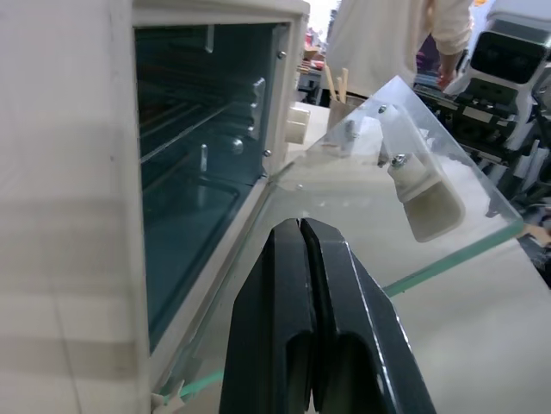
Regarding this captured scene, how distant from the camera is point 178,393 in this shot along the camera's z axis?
0.150 meters

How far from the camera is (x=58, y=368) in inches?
4.50

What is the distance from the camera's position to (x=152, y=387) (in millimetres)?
158

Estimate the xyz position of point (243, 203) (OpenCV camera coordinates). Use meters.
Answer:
(-0.033, -0.006, 0.353)

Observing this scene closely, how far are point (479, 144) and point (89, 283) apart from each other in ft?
0.854

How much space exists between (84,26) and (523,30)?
0.245 metres

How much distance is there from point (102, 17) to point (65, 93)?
1.9cm

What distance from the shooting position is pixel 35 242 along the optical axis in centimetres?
9.3

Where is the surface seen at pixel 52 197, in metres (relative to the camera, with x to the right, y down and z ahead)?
(-0.060, -0.003, 0.089)

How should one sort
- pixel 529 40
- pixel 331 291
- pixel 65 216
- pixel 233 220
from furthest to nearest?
pixel 233 220 → pixel 529 40 → pixel 65 216 → pixel 331 291

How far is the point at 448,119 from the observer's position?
246mm

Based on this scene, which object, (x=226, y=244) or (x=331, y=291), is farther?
(x=226, y=244)

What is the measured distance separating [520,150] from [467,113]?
1.81 inches

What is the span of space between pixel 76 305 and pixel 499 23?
269mm

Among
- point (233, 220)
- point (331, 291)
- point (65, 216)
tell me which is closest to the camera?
point (331, 291)

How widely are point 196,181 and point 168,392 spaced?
24.4cm

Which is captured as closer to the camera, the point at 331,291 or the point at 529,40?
the point at 331,291

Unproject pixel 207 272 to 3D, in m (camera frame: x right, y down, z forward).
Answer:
(-0.047, 0.045, 0.235)

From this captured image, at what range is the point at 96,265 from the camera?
3.76 inches

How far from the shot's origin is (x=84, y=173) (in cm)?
8.7

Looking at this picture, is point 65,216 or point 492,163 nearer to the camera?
point 65,216

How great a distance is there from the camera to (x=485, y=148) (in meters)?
0.243

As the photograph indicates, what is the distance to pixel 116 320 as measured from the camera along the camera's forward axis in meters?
0.106
